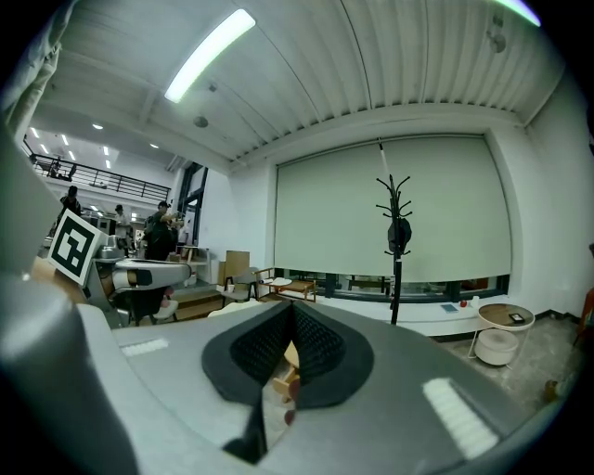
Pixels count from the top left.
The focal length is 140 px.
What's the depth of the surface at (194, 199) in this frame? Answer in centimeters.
I'd estimate 436.7 cm.
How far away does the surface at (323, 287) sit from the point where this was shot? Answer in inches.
The camera is 79.4 in from the surface at (323, 287).
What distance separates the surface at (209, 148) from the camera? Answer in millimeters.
Looks like 2117 mm.
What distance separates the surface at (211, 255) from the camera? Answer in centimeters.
Roughly 278.5 cm from the viewpoint.
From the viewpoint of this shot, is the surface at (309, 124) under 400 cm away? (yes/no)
Yes.
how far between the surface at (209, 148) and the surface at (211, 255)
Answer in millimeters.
Roughly 2171 mm in a straight line.
